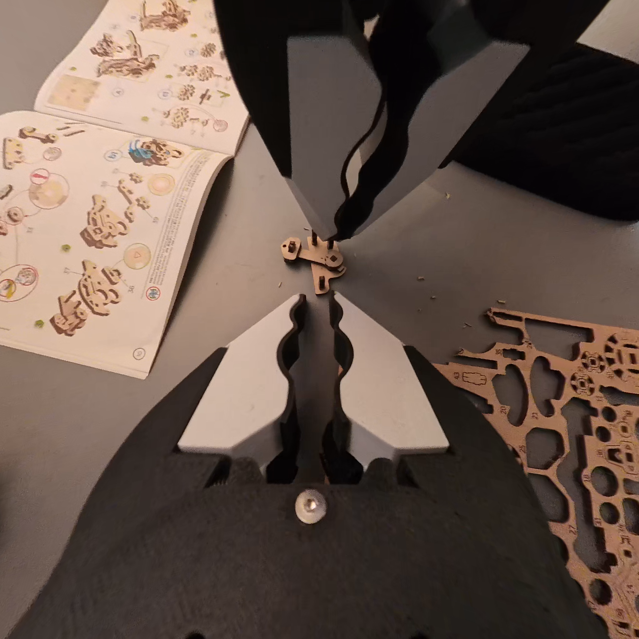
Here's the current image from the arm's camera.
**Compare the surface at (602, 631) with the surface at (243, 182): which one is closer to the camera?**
the surface at (602, 631)

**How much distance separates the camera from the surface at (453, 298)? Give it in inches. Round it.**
roughly 6 inches

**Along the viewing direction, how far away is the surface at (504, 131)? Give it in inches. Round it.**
roughly 7 inches

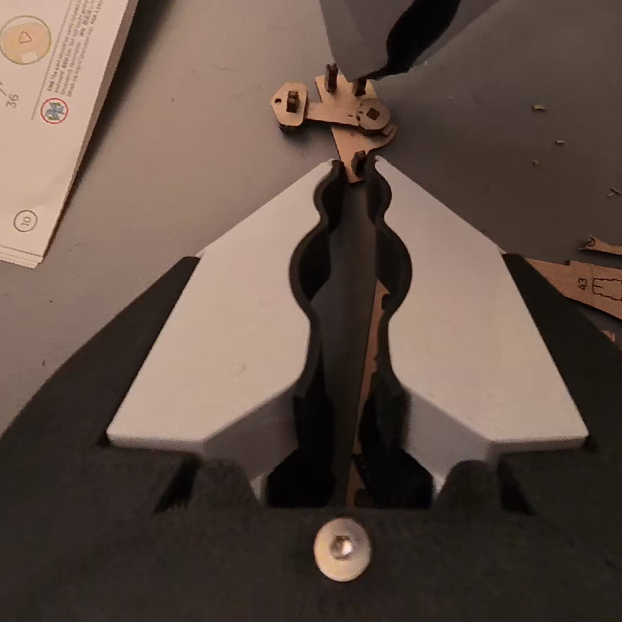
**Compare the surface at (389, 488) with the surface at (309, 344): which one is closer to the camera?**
the surface at (309, 344)

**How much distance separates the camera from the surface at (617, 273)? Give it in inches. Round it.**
roughly 6 inches

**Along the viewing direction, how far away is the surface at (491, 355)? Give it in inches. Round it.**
roughly 3 inches

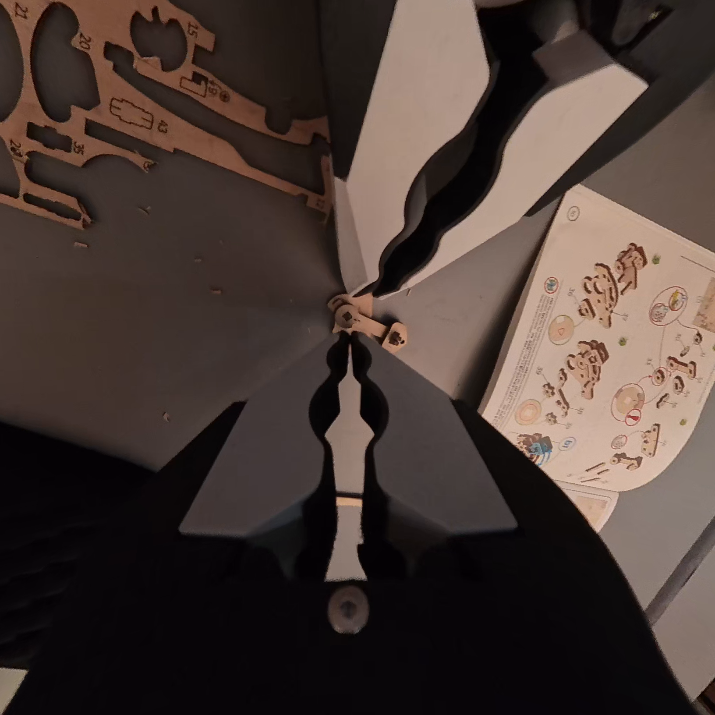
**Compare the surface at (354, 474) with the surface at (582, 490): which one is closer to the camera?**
the surface at (354, 474)

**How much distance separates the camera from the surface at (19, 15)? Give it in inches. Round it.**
roughly 4 inches

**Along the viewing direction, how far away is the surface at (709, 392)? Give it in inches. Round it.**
roughly 9 inches

